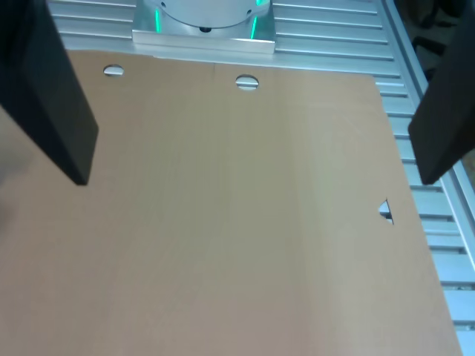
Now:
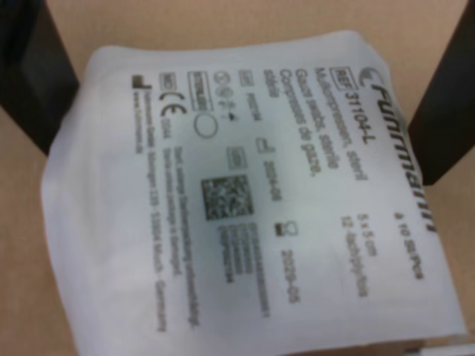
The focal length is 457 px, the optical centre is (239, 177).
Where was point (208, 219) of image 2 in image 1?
out of view
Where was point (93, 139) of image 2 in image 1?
out of view
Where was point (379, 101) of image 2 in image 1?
out of view
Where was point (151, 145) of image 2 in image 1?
out of view
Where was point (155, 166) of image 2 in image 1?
out of view
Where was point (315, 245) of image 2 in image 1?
out of view
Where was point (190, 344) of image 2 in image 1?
out of view
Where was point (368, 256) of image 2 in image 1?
out of view
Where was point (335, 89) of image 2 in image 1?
out of view
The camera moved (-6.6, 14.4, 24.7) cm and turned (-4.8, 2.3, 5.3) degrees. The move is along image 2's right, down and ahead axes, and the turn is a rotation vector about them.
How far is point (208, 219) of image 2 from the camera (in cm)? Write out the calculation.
Same point in image 1: out of view, so can't triangulate
Estimated depth ≈ 7.9 cm
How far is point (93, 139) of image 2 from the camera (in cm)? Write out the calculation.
Same point in image 1: out of view, so can't triangulate
Estimated depth ≈ 8.8 cm
